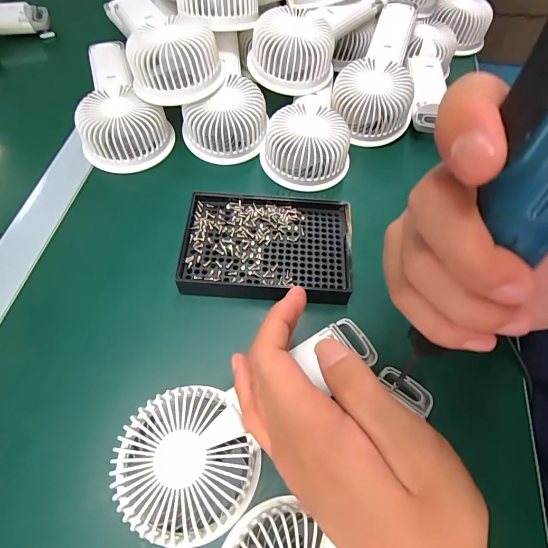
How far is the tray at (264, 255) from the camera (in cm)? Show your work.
Edge pixels: (182, 243), (351, 254)
Actual span ~ 14.2 cm
Span in the image = sqrt((351 - 182)**2 + (254 - 243)**2) = 169 px
Focal length ~ 350 px
Depth = focal length * actual span / span in the image = 350 * 14.2 / 169 = 29.4 cm
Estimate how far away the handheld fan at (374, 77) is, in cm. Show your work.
Edge pixels: (386, 3), (383, 145)
Actual span ~ 15.1 cm
Span in the image = sqrt((386 - 383)**2 + (145 - 3)**2) = 142 px
Depth = focal length * actual span / span in the image = 350 * 15.1 / 142 = 37.2 cm
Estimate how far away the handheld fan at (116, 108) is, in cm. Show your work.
Edge pixels: (121, 42), (121, 174)
Actual span ~ 13.7 cm
Span in the image = 174 - 42 = 132 px
Depth = focal length * actual span / span in the image = 350 * 13.7 / 132 = 36.3 cm
